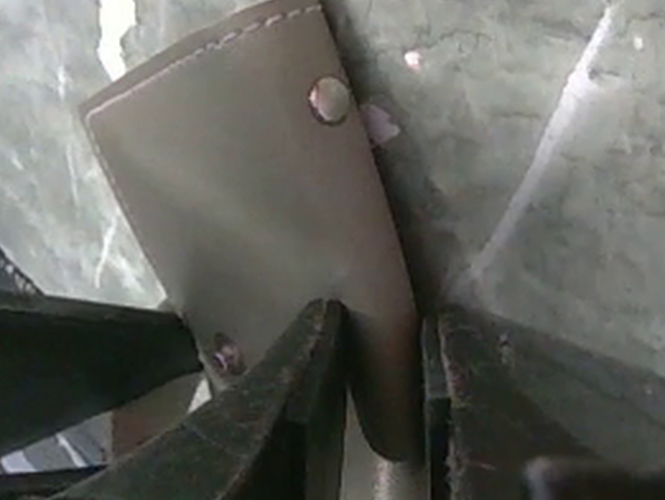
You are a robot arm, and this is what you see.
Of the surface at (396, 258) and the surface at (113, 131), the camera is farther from the surface at (113, 131).
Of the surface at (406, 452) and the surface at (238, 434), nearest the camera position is the surface at (238, 434).
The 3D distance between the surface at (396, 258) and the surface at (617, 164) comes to 4 centimetres.
